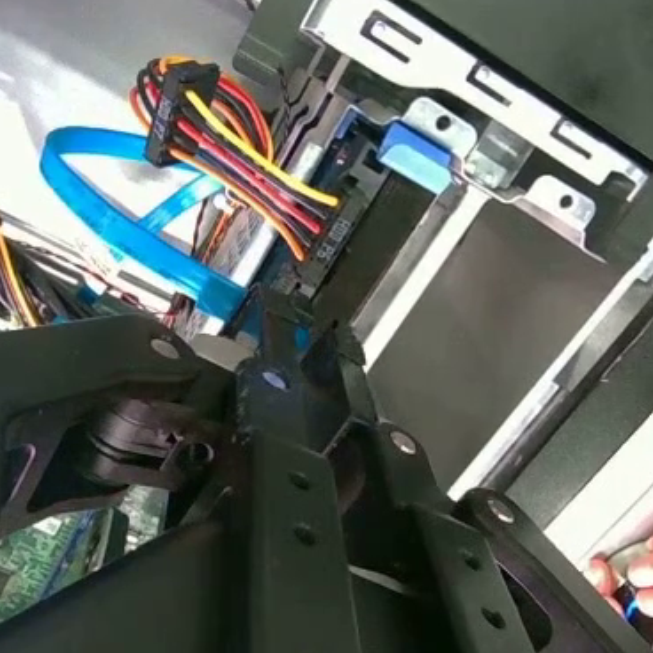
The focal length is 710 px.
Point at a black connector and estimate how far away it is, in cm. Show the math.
Position in the image: (183, 77)
Edge pixels: (162, 165), (196, 63)
Apparent size = sqrt((196 - 162)^2 + (165 - 63)^2) = 108 px
True size: about 2.5 cm
Distance from the camera = focal length * true size / apparent size = 710 * 2.5 / 108 = 16.4 cm
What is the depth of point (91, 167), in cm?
31.5
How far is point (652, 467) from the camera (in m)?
0.398
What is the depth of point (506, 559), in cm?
11.1
